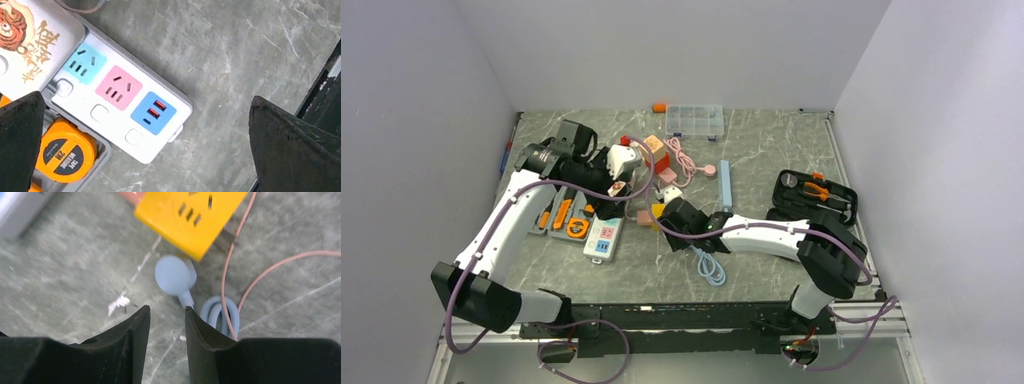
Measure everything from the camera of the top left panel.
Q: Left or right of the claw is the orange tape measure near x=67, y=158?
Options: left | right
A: left
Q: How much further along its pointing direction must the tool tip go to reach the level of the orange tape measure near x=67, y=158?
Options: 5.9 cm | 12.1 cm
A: 5.9 cm
